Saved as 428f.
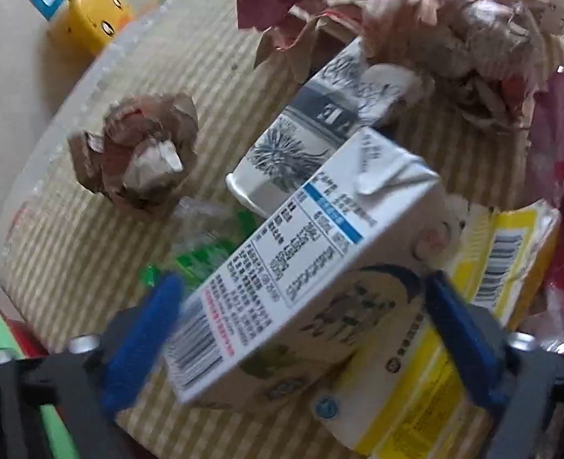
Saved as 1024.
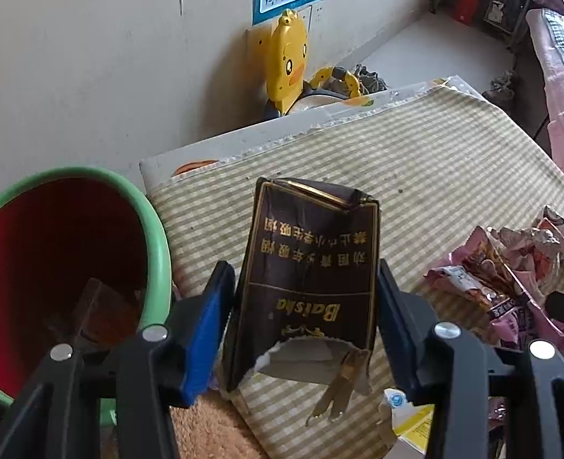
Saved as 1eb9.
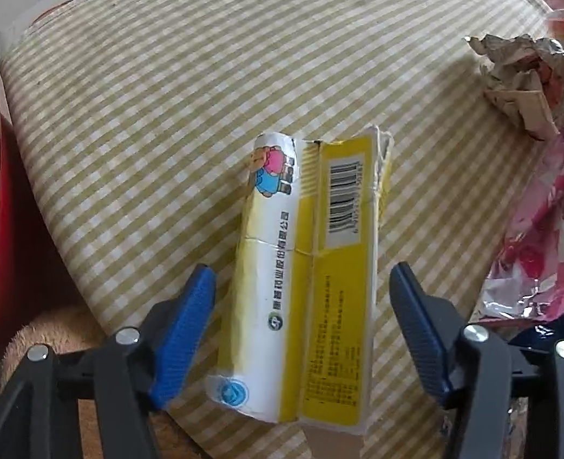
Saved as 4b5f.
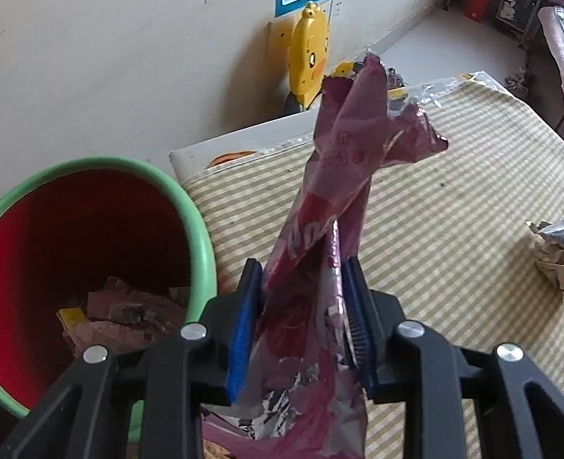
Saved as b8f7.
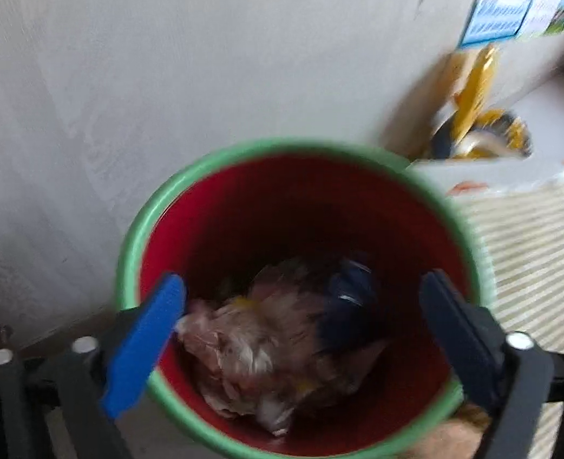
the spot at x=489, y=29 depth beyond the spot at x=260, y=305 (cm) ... 26.6
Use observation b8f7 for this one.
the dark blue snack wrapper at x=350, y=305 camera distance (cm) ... 32.4
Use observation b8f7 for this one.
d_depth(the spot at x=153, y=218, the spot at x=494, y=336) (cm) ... 14.3
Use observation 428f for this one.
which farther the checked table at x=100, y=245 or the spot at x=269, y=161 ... checked table at x=100, y=245
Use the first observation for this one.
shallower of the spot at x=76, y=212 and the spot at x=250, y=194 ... spot at x=250, y=194
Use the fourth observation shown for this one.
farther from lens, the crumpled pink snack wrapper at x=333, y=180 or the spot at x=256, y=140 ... spot at x=256, y=140
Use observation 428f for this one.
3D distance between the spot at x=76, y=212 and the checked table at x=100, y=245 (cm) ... 3.4
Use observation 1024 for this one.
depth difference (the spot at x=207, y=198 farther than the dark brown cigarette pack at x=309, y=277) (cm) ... 20.2
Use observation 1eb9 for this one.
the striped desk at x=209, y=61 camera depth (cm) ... 17.1
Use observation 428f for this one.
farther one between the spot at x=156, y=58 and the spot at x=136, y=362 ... spot at x=156, y=58
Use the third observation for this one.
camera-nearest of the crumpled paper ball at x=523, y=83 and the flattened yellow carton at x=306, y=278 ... flattened yellow carton
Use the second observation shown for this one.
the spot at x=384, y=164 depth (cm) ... 35.4
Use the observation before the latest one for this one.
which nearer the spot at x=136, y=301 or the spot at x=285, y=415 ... spot at x=285, y=415
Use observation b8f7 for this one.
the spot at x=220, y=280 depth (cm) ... 36.0
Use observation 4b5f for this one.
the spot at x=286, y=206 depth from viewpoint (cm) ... 29.0
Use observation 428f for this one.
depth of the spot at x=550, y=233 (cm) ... 9.3
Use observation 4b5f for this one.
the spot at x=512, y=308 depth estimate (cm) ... 24.6
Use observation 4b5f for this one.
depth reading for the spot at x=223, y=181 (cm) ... 29.8
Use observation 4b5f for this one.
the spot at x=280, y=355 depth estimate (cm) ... 10.4
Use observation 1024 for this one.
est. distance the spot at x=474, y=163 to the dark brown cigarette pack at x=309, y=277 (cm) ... 36.5
